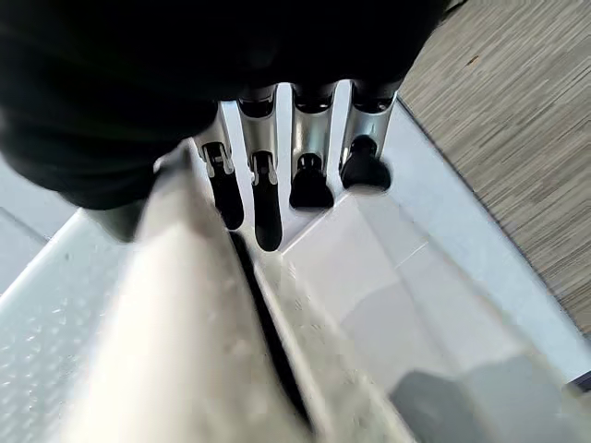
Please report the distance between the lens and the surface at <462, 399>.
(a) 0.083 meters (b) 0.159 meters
b
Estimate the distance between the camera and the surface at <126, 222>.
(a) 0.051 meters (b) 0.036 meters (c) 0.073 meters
c
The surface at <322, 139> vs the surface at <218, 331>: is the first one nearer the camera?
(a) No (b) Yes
a
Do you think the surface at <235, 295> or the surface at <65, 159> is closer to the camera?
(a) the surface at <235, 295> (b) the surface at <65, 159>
b
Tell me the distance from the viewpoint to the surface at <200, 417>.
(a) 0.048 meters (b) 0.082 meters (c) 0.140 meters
a
